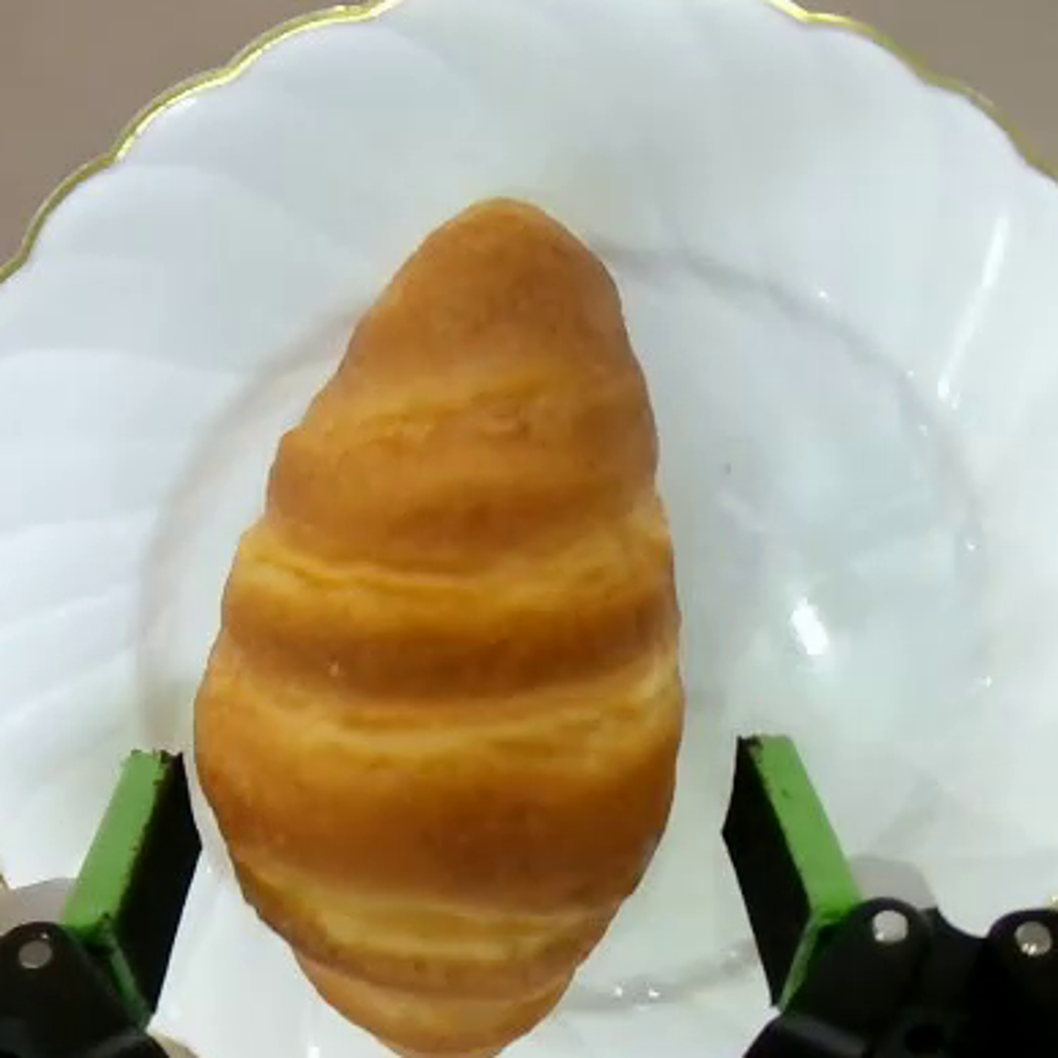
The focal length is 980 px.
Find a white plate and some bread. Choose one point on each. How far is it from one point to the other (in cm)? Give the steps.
White plate: at (961, 372), depth ≈ 13.0 cm
Bread: at (443, 617), depth ≈ 11.4 cm
Offset in the image plane ≈ 8.5 cm
Depth offset = 13.0 − 11.4 = 1.6 cm
Distance = √(offset in the image plane² + depth offset²) = √(8.5² + 1.6²) = 8.6 cm
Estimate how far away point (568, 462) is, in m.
0.115
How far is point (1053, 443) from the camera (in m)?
0.131
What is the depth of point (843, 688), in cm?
15.3
